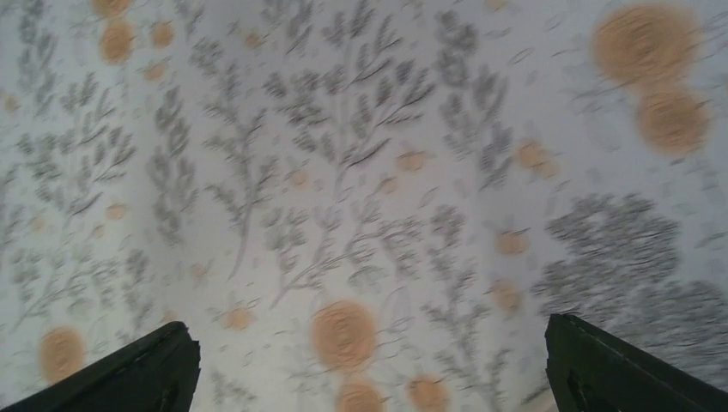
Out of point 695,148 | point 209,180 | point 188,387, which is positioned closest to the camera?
point 188,387

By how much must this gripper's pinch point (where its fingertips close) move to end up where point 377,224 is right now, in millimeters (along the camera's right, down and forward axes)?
(5, -25, 114)

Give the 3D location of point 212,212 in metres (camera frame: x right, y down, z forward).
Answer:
(-0.097, 0.002, 0.233)

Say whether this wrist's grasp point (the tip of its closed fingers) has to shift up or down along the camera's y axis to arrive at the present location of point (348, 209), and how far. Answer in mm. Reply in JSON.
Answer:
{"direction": "up", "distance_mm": 34}

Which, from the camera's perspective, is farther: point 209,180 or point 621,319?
point 209,180

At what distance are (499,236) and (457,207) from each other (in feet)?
0.088

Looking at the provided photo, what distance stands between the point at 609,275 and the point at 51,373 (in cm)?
35.5

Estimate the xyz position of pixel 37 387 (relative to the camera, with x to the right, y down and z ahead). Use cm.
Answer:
(-22.8, 12.4, 25.4)

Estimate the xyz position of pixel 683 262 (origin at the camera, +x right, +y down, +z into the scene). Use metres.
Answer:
(0.153, 0.025, 0.176)

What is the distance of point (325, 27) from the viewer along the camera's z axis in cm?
22.5

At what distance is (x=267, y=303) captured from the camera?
22.1 cm

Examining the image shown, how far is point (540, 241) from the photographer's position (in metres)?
0.190

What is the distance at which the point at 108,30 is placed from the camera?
262 millimetres

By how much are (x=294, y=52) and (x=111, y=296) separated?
20.2 cm

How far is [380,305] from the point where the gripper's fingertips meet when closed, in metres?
0.113

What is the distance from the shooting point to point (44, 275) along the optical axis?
0.260 meters

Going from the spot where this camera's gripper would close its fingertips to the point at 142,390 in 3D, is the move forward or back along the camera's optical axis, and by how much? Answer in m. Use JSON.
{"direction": "back", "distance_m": 0.019}

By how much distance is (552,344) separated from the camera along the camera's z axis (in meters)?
0.098

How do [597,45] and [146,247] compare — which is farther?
[146,247]

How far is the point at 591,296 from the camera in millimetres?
183

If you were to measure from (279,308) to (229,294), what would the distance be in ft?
0.112

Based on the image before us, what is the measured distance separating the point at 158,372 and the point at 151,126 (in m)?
0.215

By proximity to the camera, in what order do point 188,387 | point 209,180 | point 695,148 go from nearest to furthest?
point 188,387 < point 695,148 < point 209,180

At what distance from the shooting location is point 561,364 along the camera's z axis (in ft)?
0.303

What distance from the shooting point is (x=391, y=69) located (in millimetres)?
214

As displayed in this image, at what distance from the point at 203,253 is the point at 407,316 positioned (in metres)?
0.133

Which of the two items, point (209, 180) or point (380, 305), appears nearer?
point (380, 305)
